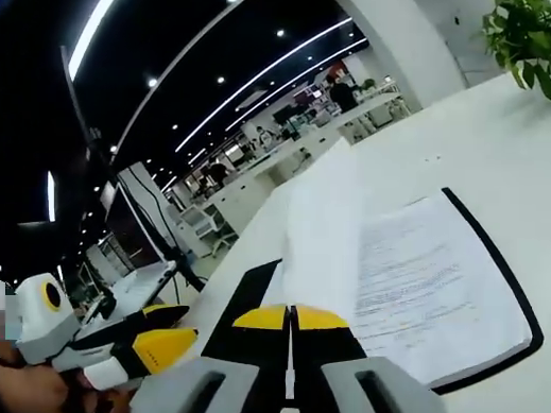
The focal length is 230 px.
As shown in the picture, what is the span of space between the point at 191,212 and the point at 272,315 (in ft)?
11.291

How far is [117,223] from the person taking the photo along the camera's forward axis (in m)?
0.583

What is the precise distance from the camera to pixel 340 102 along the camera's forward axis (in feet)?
13.190

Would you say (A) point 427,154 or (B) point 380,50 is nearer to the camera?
(A) point 427,154

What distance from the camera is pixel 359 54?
511.2 centimetres

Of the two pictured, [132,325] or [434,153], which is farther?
[434,153]

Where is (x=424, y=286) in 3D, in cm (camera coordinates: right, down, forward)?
(16.4, 8.8, 19.7)

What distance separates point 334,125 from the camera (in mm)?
2344

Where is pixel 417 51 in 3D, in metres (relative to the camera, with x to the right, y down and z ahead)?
(1.613, -1.815, 1.729)

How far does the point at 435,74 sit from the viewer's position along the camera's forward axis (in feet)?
5.850

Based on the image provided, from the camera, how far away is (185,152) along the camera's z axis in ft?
18.763

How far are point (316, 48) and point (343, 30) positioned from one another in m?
0.965

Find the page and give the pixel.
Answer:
[320,226]

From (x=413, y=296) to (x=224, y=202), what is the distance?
2897 mm

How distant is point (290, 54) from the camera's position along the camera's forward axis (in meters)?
4.193

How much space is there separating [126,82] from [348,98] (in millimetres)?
3953

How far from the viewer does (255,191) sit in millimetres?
2745

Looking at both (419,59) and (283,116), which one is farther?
(283,116)
